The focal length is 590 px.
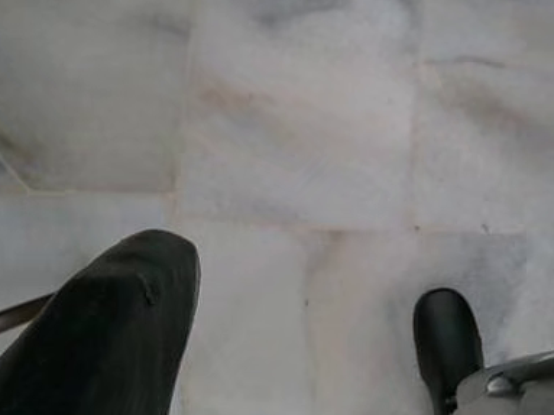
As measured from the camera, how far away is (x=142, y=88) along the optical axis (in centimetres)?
72.0

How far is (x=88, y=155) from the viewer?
0.72 metres

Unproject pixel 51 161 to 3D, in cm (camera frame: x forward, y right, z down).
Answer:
(72.4, -26.0, -5.3)

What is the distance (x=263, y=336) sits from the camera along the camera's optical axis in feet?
2.19

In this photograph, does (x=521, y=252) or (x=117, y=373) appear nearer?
(x=117, y=373)

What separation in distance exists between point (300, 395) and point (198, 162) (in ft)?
0.95

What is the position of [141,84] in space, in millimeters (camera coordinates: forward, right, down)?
(721, -158, -144)

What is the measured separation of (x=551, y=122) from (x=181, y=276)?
26.16 inches

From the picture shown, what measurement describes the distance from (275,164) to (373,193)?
0.12 metres

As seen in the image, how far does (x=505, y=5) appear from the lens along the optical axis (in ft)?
2.23

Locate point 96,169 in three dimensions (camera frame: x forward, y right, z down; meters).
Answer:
(0.715, -0.207, -0.043)

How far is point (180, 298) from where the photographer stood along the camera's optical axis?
0.09m

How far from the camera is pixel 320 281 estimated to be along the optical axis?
26.22 inches

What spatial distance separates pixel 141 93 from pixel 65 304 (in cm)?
67.5

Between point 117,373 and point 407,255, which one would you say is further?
point 407,255

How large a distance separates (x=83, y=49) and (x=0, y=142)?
0.14 meters

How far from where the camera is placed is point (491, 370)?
0.39 meters

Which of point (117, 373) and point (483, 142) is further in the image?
point (483, 142)

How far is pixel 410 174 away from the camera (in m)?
0.67

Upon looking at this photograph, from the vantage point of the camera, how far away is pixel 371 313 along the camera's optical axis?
65.5 centimetres

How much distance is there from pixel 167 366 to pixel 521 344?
62.9 cm
